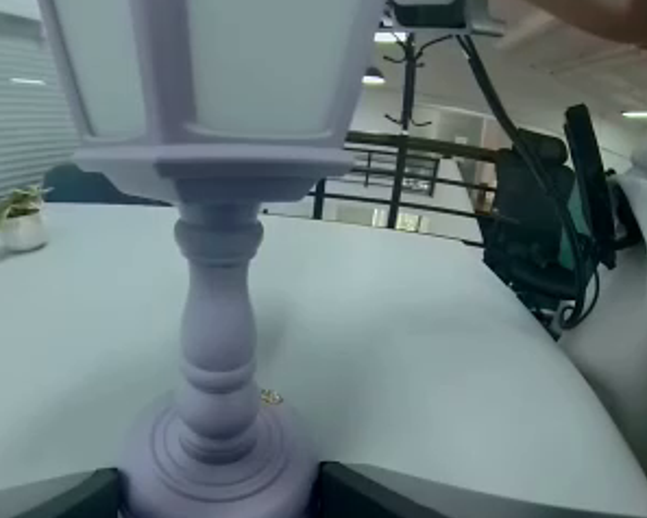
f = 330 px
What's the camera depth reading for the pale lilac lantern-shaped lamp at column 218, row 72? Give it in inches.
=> 2 inches.
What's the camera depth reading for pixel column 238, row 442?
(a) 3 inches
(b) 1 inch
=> a
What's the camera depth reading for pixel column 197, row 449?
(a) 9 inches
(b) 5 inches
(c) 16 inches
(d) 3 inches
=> d
